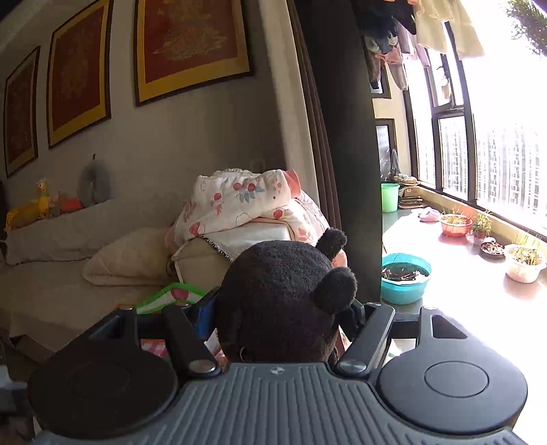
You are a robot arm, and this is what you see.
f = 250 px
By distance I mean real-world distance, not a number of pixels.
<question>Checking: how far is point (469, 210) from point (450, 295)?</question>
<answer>4.3ft</answer>
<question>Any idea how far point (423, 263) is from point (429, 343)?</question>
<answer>4.9ft</answer>
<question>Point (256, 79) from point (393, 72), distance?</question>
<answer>7.3ft</answer>
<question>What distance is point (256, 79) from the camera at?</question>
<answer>3.7ft</answer>
